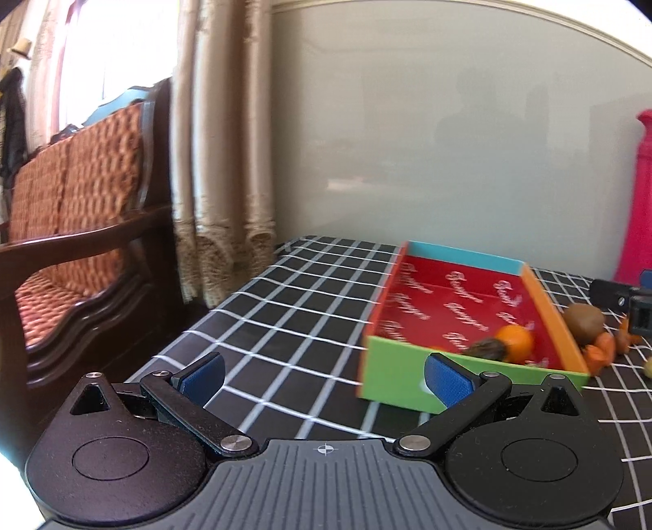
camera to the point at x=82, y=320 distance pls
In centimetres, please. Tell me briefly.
46.8cm or so.
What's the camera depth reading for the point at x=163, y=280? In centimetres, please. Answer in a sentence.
Its depth is about 62.5cm.
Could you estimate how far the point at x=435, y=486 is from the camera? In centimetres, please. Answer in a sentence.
The point at x=435, y=486 sits about 4.6cm away.
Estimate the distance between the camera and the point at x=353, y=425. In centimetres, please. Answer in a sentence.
The depth is 19.1cm.
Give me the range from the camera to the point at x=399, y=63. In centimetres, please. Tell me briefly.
46.5cm from the camera.
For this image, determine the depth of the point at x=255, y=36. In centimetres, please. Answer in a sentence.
Its depth is about 44.1cm.
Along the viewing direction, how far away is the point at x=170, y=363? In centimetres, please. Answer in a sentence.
It's about 23.8cm away.
